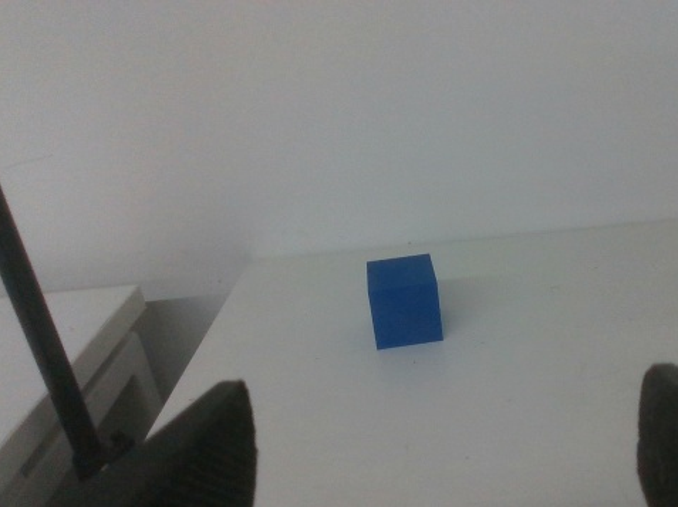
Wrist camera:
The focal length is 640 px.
[INFO] the blue cube at <402, 276> width: 2.0in
[INFO] the blue cube at <402, 276> distance to camera: 19.2in
[INFO] viewer distance to the thin dark rod at <90, 455>: 18.9in
